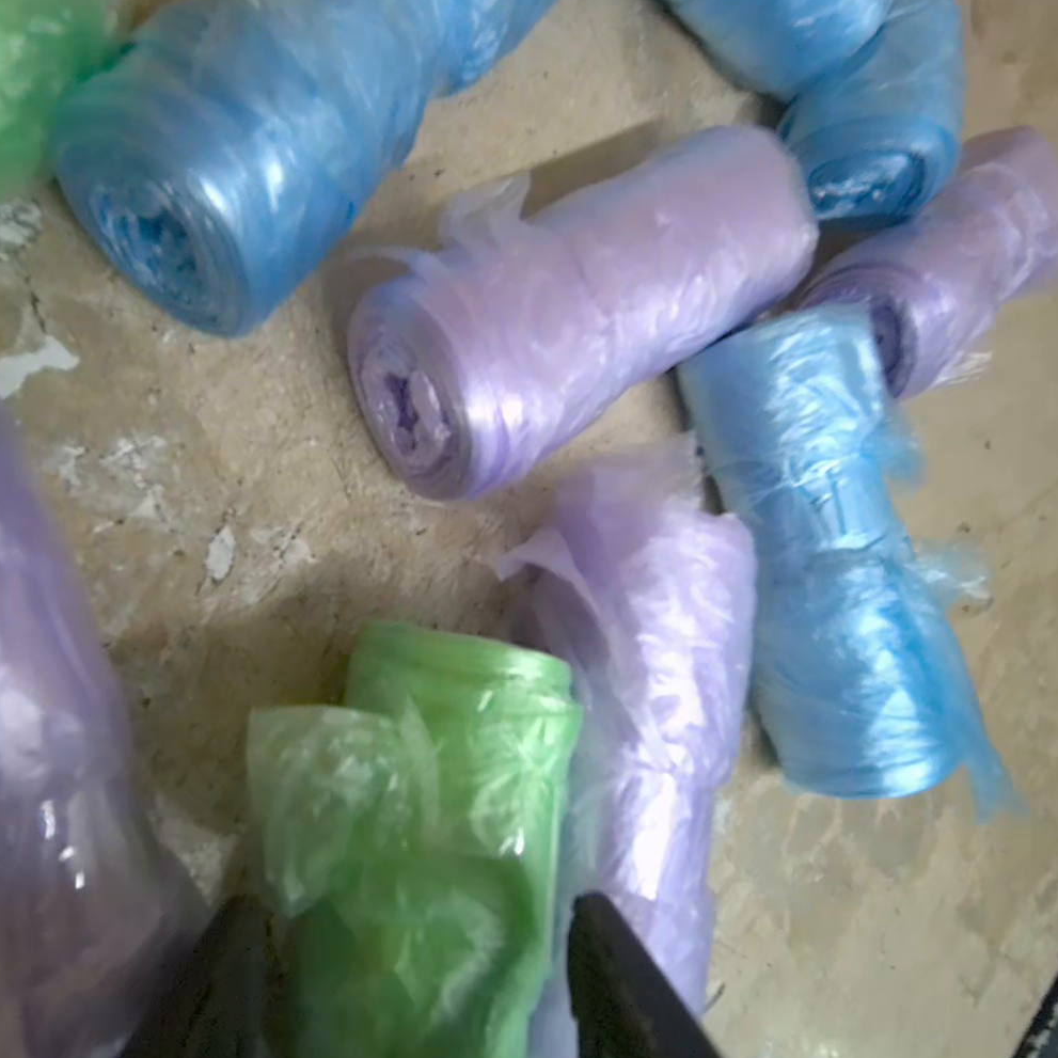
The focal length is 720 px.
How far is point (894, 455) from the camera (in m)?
0.151
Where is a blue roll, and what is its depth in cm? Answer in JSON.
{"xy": [230, 149], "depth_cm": 9.0}
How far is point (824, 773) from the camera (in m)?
0.158
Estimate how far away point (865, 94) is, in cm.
17.1
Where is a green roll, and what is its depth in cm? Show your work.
Position in the image: (414, 786)
Edges: (279, 903), (552, 903)
Size in pixels = 552 - 279 = 273 px
Actual size ≈ 3.7 cm
Depth = focal length * actual size / size in pixels = 720 * 3.7 / 273 = 9.8 cm
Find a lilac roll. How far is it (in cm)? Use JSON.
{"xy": [556, 305], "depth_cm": 11.5}
